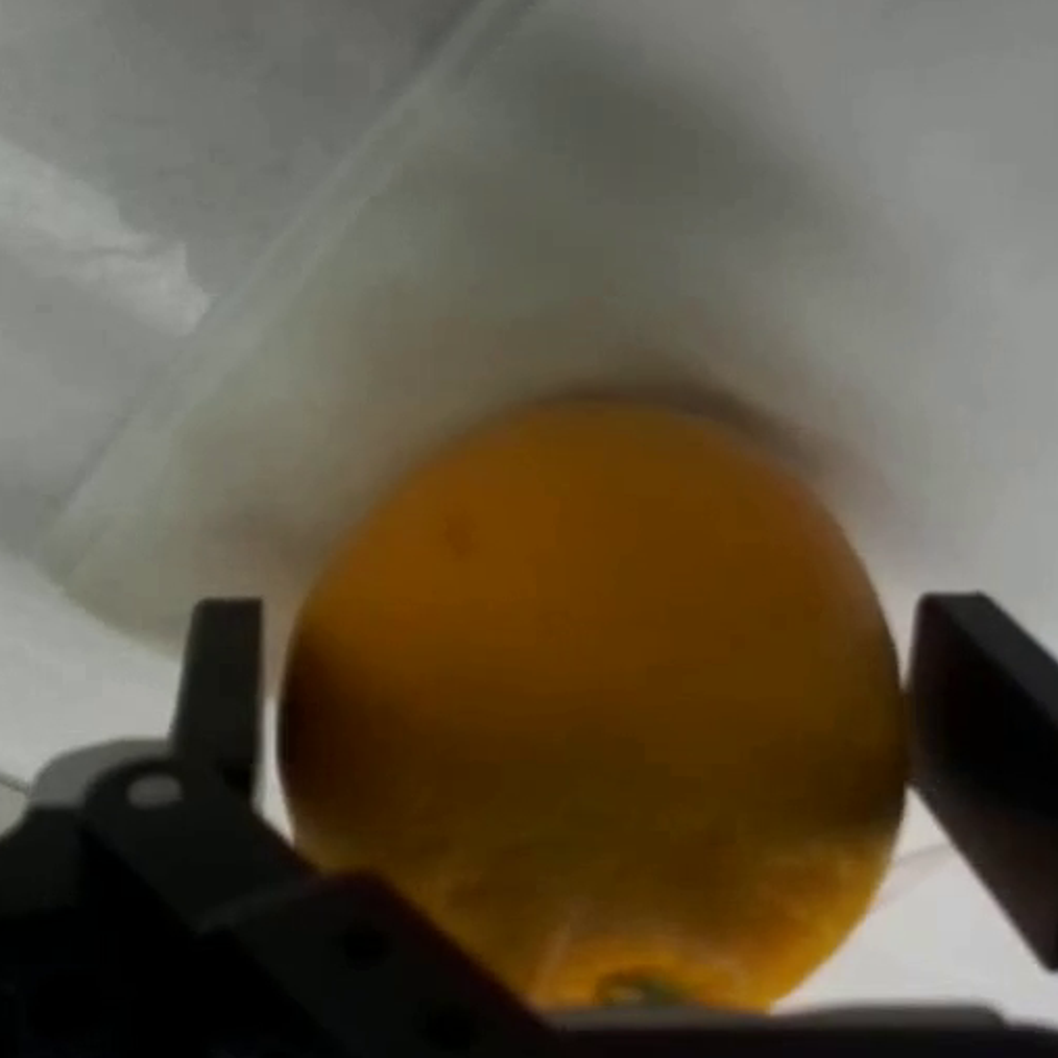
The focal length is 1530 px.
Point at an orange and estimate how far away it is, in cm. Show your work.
Pixel: (595, 702)
Opposite edges: (351, 534), (882, 877)
Span in the image = √((882 - 351)² + (877 - 534)²) = 632 px
Physical span ≈ 6.1 cm
Depth = focal length × physical span / span in the image = 1530 × 6.1 / 632 = 14.8 cm
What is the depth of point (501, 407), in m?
0.172
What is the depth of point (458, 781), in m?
0.143
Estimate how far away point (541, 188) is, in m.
0.156
